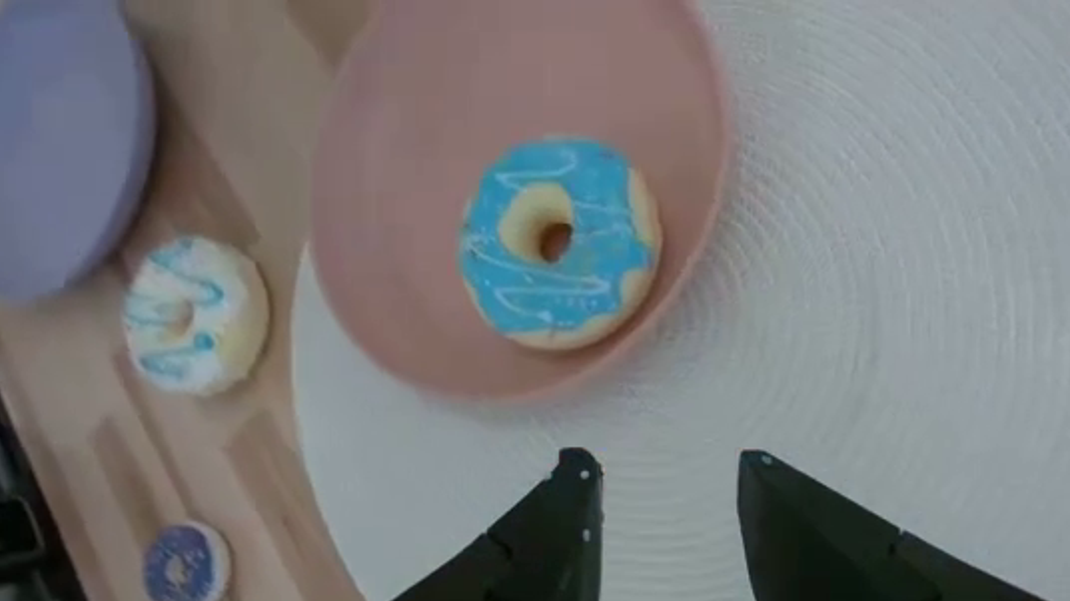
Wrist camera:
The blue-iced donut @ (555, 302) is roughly 0.078 meters across.
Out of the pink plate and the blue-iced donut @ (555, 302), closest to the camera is the blue-iced donut.
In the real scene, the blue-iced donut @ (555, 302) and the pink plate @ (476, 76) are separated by 0.126 meters, point to point.
